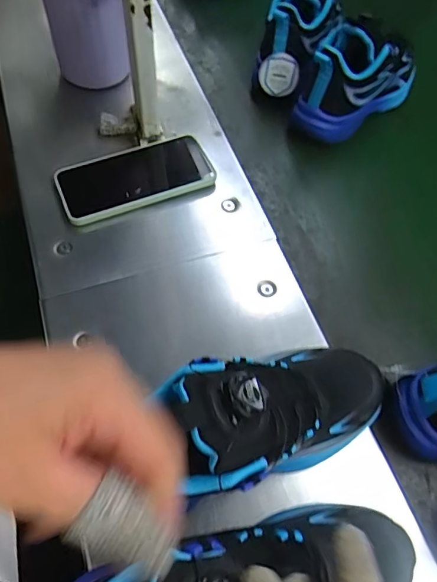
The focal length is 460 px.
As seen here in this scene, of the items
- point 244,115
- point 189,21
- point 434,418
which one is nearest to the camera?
point 434,418

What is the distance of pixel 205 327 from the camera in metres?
0.430

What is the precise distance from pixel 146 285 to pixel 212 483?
22.5cm

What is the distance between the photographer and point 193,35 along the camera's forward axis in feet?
2.258

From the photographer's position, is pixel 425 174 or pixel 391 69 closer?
pixel 391 69

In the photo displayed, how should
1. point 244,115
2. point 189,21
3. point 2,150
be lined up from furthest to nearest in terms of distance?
point 2,150
point 189,21
point 244,115

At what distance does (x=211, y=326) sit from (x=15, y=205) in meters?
1.102

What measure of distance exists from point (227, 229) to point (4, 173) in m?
0.957

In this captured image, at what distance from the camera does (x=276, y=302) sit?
0.441 metres

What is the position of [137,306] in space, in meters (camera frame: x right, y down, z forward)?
(-0.077, 0.015, 0.435)

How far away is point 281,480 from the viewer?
0.358 metres

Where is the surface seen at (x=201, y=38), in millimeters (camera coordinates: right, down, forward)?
(-26, -379, 693)

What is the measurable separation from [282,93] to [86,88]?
25.0cm

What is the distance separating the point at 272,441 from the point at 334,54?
414mm

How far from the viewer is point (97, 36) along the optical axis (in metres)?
0.521

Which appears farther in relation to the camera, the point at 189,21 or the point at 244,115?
the point at 189,21

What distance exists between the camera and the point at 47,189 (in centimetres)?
48.5

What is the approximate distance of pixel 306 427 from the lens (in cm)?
30.4

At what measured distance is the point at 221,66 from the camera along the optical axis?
2.191 ft

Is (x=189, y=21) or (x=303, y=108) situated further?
(x=189, y=21)

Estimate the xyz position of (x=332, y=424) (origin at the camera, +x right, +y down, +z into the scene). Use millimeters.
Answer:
(80, 93, 324)

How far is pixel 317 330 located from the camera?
16.77 inches

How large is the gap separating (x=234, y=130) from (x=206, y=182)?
139 millimetres
